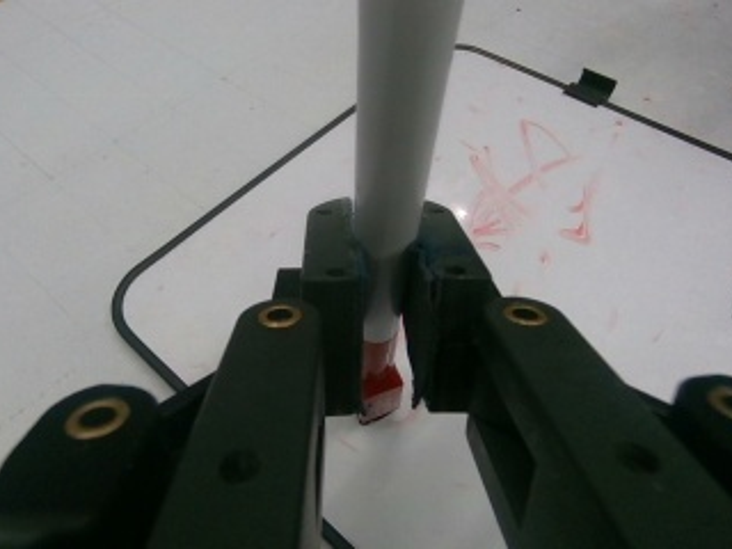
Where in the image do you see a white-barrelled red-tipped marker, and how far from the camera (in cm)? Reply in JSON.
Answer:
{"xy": [403, 172], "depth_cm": 8.1}

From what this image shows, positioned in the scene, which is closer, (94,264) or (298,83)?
(94,264)

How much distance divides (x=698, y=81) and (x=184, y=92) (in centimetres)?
24.3

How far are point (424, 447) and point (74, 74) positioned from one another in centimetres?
23.7

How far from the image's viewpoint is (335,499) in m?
0.13

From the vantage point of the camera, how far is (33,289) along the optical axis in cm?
16.5

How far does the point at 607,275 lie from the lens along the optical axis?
16.9 cm

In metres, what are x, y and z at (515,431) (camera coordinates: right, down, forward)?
(0.022, 0.023, 0.073)

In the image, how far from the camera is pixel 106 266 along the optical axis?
6.73 inches

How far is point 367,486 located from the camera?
12.9cm

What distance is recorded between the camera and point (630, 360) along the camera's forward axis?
0.496 ft

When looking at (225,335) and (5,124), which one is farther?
(5,124)

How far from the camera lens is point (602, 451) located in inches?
2.00

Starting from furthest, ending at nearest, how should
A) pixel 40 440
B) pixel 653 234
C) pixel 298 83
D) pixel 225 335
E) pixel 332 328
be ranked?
pixel 298 83, pixel 653 234, pixel 225 335, pixel 332 328, pixel 40 440

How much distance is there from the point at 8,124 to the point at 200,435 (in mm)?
231

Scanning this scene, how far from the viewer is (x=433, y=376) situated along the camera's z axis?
0.08 meters

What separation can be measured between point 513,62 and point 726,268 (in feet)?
0.43

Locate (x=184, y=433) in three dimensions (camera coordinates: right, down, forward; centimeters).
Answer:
(-2.5, 2.2, 6.8)
